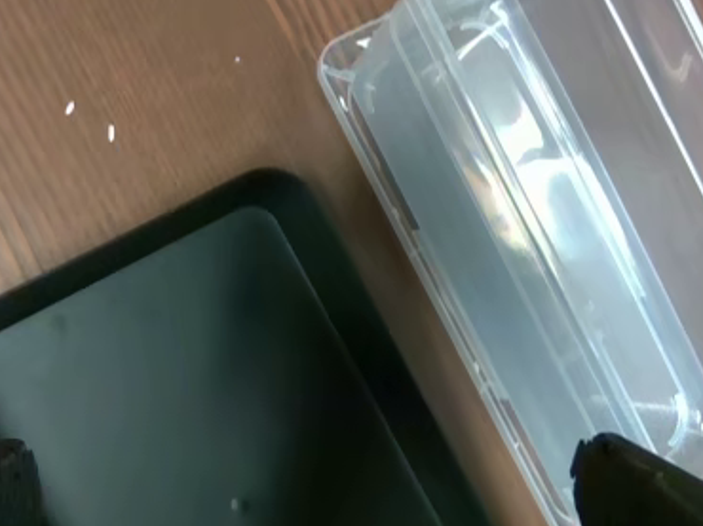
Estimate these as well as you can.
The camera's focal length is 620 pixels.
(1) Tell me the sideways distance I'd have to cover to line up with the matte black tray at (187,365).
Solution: The TCP must translate sideways to align with the matte black tray at (187,365), by 5 centimeters to the left.
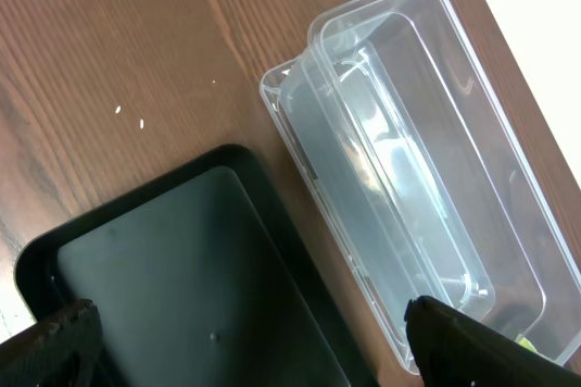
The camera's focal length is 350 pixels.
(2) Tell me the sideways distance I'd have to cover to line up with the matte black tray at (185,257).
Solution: The TCP must translate sideways to align with the matte black tray at (185,257), by 5 centimeters to the left.
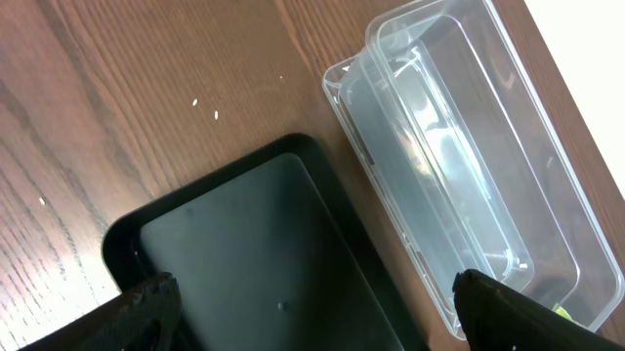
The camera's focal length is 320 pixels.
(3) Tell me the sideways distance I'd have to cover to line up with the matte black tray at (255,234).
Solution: The TCP must translate sideways to align with the matte black tray at (255,234), by 5 centimeters to the left.
